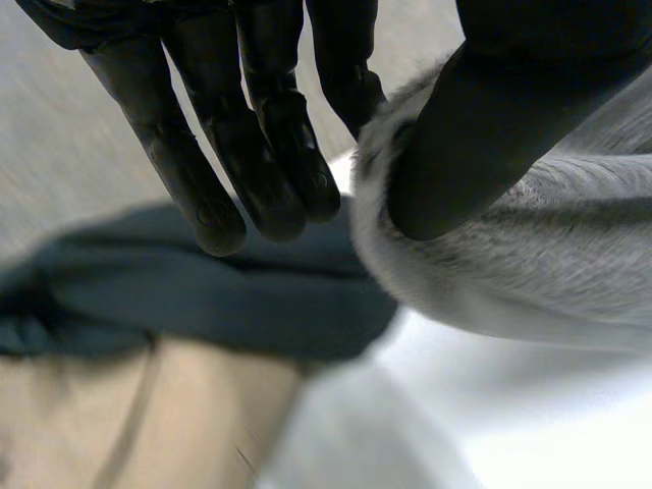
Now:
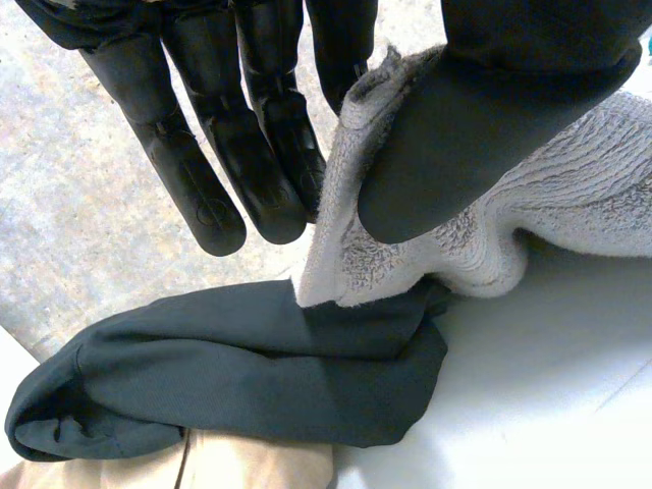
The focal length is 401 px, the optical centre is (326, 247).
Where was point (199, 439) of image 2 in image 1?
[164, 346]
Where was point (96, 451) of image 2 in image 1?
[61, 348]
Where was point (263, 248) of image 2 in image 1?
hidden
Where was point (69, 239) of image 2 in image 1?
[32, 152]
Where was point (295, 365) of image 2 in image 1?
[269, 281]
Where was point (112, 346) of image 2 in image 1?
[80, 252]
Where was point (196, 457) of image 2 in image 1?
[165, 364]
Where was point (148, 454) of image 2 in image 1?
[117, 359]
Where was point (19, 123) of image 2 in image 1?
out of view
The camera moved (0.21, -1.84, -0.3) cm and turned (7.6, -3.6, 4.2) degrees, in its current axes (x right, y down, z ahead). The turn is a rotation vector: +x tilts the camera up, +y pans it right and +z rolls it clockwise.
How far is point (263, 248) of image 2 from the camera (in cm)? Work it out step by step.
Same point in image 1: hidden, so can't triangulate
Estimated depth: about 70.5 cm
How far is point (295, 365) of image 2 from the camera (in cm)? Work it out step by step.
Same point in image 1: (269, 281)
Lens distortion: small
Without the rotation = (269, 281) rotated by (-7.6, 3.6, -4.2) degrees = (298, 338)
Shift in y = 338 - 365 = -27 px
Pixels from centre = 338 - 247 = 91 px
Depth = (focal length * move down - pixels from centre * move ahead) / shift = (401 * (-1.84) - 91 * (-0.3)) / (-27) = (-737.84 - (-27.3)) / (-27) = -710.54 / (-27) = 26.3 cm
